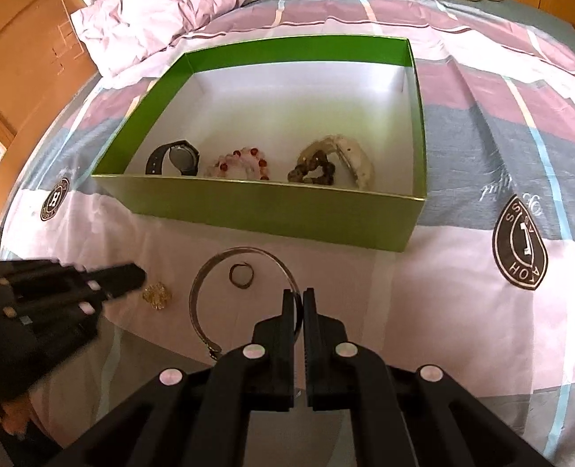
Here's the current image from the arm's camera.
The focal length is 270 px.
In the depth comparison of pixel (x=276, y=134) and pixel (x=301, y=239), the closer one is pixel (x=301, y=239).
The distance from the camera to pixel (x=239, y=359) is 7.5 cm.
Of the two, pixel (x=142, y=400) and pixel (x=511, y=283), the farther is pixel (x=511, y=283).
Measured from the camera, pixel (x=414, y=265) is 18.4 cm away.
